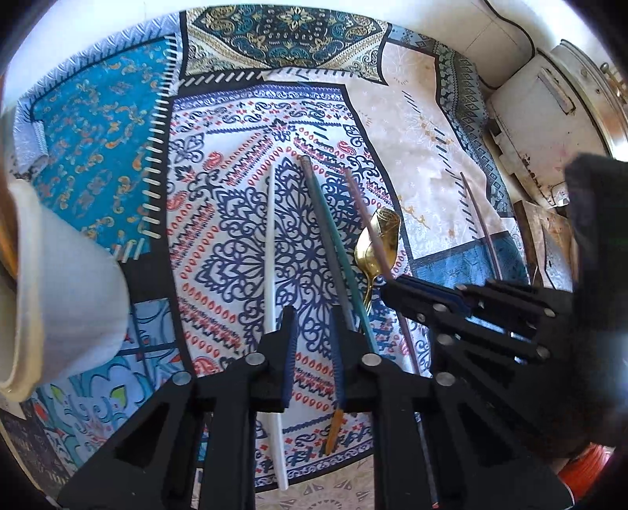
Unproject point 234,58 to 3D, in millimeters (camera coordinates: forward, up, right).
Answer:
(187, 211, -87)

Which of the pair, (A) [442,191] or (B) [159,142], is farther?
(A) [442,191]

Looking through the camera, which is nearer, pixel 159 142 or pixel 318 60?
pixel 159 142

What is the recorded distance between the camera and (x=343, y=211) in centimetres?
17.2

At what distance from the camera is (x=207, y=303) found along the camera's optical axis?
0.132m

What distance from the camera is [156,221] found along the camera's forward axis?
13.3 centimetres

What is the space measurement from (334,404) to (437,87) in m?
0.393

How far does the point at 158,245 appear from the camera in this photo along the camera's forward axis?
0.427 feet

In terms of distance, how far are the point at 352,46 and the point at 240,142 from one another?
0.207 metres

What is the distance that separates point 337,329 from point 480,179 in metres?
0.267

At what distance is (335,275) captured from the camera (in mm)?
158

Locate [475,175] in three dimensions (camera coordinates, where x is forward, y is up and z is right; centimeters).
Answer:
(23.5, 9.3, 19.5)

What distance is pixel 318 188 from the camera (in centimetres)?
16.8

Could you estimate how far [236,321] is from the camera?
0.443 ft

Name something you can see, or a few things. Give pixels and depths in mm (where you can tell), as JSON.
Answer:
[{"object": "white chopstick", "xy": [270, 255], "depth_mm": 149}, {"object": "white appliance", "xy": [550, 118]}, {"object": "teal chopstick", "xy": [341, 252], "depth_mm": 161}]

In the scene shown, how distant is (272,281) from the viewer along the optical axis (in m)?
0.144

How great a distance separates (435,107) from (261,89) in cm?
23.8

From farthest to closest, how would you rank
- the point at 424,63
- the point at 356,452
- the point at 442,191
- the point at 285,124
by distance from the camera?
the point at 424,63, the point at 442,191, the point at 285,124, the point at 356,452
